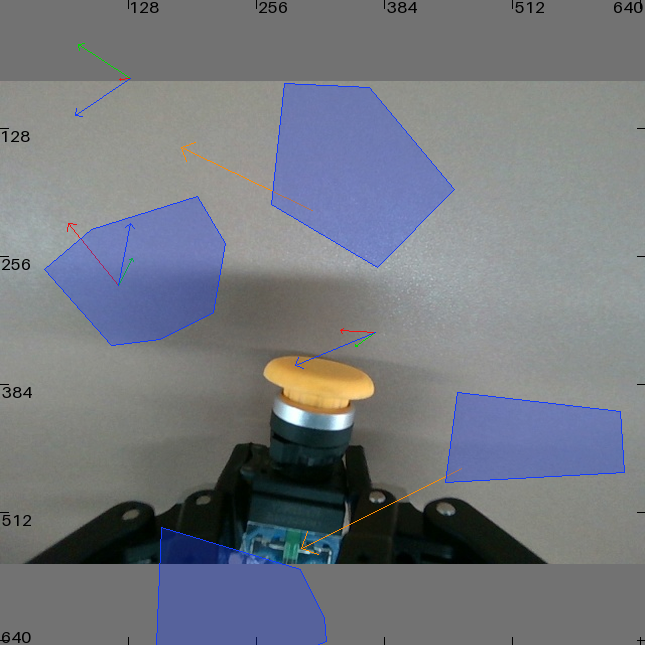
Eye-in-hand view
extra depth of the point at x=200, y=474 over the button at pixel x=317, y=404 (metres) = 0.051
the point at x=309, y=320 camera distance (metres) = 0.173
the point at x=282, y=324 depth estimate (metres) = 0.173
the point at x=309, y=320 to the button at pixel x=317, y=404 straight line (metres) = 0.053
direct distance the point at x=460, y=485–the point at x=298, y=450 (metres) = 0.096
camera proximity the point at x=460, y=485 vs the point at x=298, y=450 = point at x=298, y=450
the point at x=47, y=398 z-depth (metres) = 0.177
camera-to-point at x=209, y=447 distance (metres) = 0.179
